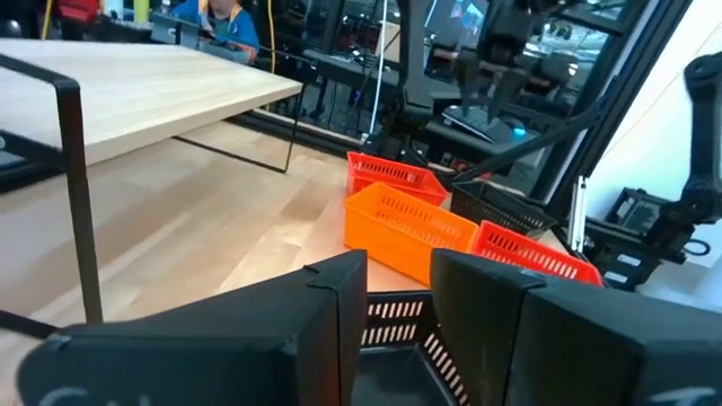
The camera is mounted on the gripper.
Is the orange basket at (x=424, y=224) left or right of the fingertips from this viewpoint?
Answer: right
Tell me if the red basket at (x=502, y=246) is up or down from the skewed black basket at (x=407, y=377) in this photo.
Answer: up
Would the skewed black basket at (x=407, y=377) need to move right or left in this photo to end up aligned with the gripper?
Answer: left
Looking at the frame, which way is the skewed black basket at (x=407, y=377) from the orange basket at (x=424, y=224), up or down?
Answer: down
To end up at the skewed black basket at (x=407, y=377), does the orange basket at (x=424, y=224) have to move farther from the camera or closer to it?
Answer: closer
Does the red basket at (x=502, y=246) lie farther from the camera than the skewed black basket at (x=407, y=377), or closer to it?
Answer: farther
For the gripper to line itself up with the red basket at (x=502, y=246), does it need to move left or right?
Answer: right
